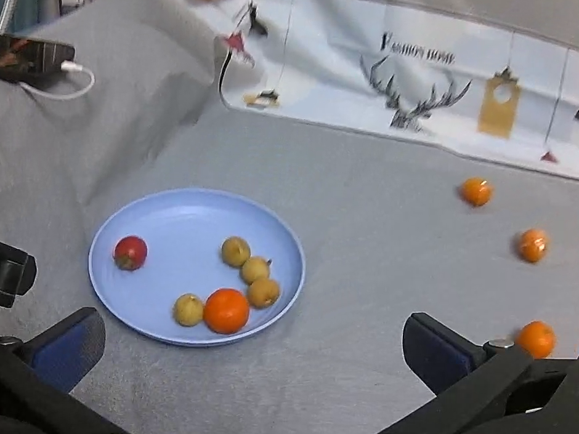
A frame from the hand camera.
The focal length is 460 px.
Q: Can I get the width of the orange at <226, 310>? In cm, please.
A: 3.8 cm
Q: how far away is the red fruit at <130, 252> from the smaller yellow fruit at <263, 291>
In cm, please.
A: 12.8 cm
